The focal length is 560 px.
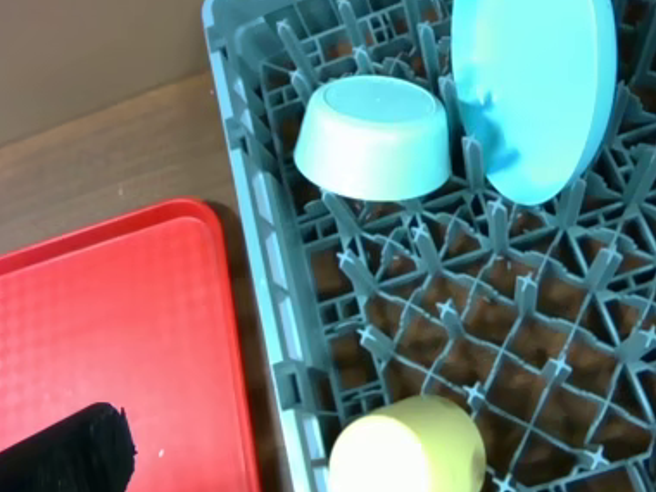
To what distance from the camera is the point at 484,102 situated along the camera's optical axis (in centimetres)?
42.3

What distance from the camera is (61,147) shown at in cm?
60.8

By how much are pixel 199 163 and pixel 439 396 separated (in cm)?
31.2

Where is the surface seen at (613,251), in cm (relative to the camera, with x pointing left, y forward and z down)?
(-17.1, 31.8, 0.3)

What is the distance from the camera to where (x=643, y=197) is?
1.255 feet

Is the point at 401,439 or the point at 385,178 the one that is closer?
the point at 401,439

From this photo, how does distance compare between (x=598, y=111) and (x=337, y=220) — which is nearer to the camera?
(x=598, y=111)

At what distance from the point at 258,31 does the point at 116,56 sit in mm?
140

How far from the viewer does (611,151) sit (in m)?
0.414

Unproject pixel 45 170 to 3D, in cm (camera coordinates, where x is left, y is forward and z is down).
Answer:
(28.7, 60.4, -7.9)

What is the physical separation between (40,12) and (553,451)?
1.730ft

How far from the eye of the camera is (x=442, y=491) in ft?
0.962

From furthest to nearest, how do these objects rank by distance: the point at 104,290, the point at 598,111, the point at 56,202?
the point at 56,202 > the point at 104,290 > the point at 598,111

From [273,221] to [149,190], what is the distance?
191mm

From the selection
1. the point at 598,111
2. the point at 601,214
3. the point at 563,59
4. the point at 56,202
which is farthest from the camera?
the point at 56,202

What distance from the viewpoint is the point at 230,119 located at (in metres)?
0.426

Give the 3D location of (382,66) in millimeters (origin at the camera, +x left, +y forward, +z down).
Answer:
(-48, 480, -156)

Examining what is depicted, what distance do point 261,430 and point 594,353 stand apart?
0.839 feet

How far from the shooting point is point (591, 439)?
359 mm

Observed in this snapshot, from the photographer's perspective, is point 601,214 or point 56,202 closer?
point 601,214

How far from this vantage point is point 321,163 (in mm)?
386

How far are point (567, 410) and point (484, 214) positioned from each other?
0.154 metres

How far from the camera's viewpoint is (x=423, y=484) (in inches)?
11.08
